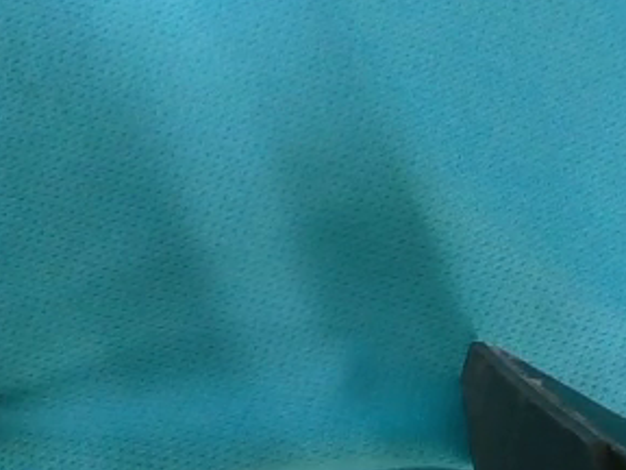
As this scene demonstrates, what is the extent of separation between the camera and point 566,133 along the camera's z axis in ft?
0.52

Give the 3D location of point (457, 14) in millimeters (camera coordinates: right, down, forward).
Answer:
(25, -39, 155)

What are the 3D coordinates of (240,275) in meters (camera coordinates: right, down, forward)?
(-0.013, 0.007, 0.151)

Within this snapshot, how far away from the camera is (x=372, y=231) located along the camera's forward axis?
15.3 cm

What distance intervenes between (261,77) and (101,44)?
0.03 m

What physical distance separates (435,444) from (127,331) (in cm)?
5.8

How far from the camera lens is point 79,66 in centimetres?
14.8

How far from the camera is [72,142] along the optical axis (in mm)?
148

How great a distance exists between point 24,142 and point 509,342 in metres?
0.09

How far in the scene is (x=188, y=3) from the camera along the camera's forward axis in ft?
0.49

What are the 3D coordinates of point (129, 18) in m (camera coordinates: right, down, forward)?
(-0.032, -0.038, 0.148)

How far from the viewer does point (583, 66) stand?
15.7 centimetres

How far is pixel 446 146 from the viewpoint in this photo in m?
0.15

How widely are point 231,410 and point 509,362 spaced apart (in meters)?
0.05

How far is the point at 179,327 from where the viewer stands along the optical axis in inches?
5.87

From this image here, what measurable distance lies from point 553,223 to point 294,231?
46 mm

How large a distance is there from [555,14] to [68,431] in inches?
4.48

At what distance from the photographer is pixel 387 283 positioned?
0.15 meters
